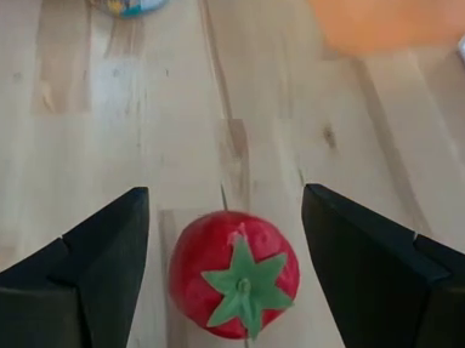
Depth estimate for the red toy tomato at column 232, row 264, please. Give it in cm.
=> 18.4 cm.
In the wrist camera, up or down from the end effector centerline, how far is the red toy tomato at column 232, row 264, in cm?
=> Down 6.4 cm.
